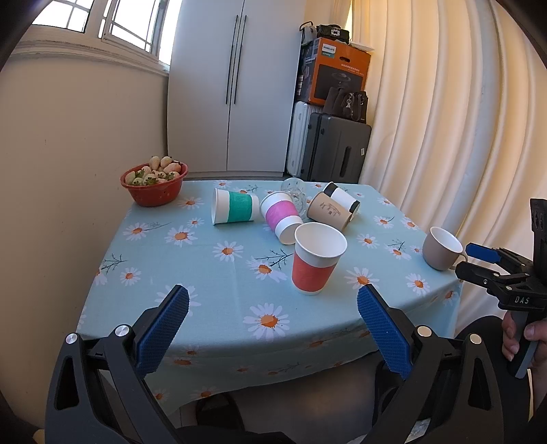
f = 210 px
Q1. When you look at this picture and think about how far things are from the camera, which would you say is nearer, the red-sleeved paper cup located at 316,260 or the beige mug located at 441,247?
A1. That would be the red-sleeved paper cup.

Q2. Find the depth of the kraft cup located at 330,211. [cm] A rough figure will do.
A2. Roughly 44 cm from the viewpoint.

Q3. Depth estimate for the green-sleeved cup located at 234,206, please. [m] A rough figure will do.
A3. The camera is 0.41 m from the green-sleeved cup located at 234,206.

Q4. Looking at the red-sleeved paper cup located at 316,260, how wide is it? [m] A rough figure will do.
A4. Approximately 0.06 m.

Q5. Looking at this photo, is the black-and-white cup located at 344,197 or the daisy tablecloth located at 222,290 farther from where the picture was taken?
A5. The black-and-white cup lies farther out.

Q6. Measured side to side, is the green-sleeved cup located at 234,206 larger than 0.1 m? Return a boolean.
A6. false

